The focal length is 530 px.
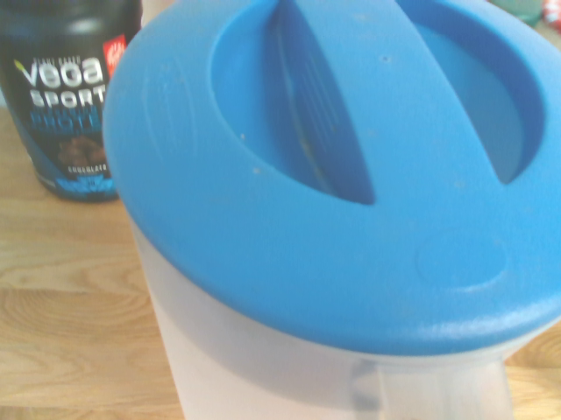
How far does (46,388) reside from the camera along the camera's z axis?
0.388 meters

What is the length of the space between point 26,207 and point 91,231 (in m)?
0.067

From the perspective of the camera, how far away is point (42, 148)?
0.436 meters

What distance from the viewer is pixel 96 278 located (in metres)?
0.450

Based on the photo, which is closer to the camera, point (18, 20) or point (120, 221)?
point (18, 20)

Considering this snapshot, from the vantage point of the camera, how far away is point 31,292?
436 mm

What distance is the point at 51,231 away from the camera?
0.475 metres

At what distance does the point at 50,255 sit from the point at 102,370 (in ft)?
0.387

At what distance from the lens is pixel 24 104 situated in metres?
0.402

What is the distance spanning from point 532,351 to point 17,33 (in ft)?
1.522

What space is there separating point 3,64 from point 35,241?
16.0 cm

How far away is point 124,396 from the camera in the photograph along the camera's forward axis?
39.0cm

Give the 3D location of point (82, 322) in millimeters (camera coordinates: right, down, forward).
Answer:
(-157, 93, 423)

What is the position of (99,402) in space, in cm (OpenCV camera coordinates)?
(-13.1, 14.3, 38.5)

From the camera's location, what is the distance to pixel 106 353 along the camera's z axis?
409mm

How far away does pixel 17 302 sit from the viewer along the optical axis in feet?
1.407

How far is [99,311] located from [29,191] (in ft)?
0.497

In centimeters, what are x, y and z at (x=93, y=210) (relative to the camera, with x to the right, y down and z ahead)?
(-17.4, 0.5, 49.4)

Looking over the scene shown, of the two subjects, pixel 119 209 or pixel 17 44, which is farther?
pixel 119 209

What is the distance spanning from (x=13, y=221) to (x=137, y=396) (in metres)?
0.203
